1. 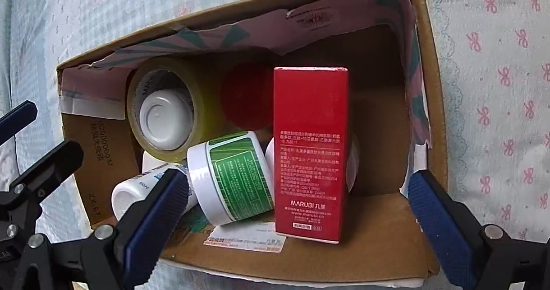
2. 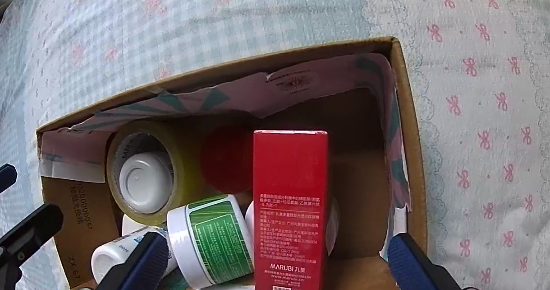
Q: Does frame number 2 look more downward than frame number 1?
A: no
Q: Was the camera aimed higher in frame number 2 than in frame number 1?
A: yes
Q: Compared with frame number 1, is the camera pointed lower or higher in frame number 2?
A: higher
